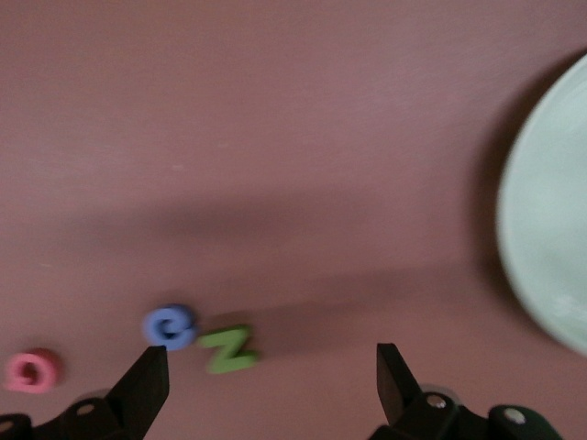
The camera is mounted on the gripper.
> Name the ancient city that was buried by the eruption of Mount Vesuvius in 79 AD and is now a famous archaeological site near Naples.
The city was Pompeii.
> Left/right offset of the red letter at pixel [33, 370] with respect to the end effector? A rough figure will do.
left by 18 cm
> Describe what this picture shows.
A robot gripper's dark fingers reach over a pinkish surface holding three small colorful letter-shaped pieces, with part of a pale green round dish at the right edge.
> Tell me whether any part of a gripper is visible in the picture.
Yes, dark gripper fingers are visible along the bottom edge.
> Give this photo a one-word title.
Letters
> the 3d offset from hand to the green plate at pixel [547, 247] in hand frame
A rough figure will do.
right by 17 cm, up by 4 cm, forward by 6 cm
